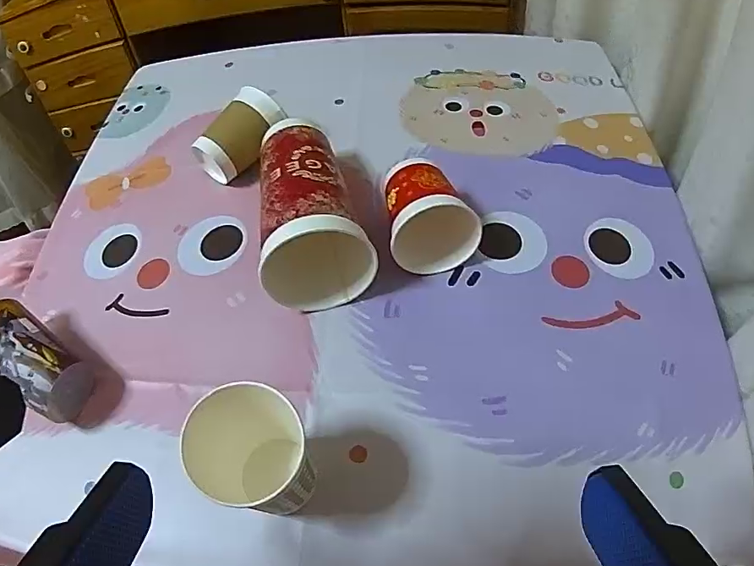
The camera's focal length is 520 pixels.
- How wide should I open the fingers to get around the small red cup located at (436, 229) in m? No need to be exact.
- 0.06 m
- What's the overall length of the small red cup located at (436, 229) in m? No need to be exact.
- I'd guess 0.10 m.
